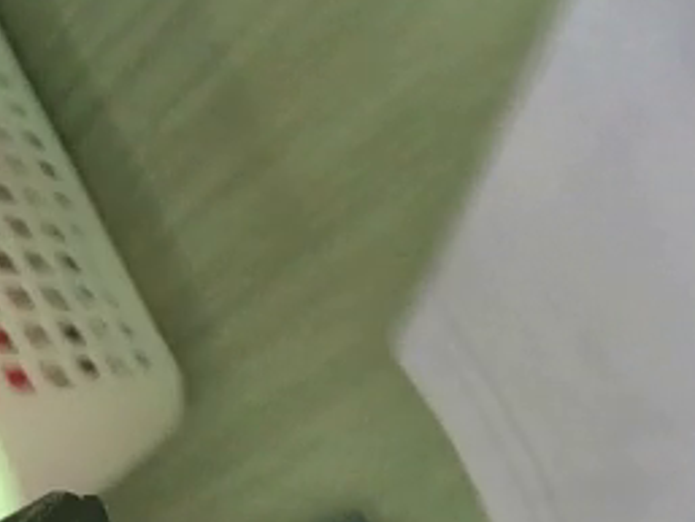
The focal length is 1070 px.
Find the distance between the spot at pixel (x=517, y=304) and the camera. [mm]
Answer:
270
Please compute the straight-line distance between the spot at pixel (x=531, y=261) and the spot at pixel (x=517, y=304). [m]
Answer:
0.012
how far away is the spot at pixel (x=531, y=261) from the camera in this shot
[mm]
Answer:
267
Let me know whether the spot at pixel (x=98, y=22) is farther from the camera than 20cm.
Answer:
Yes.
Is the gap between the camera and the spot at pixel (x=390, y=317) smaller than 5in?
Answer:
No.
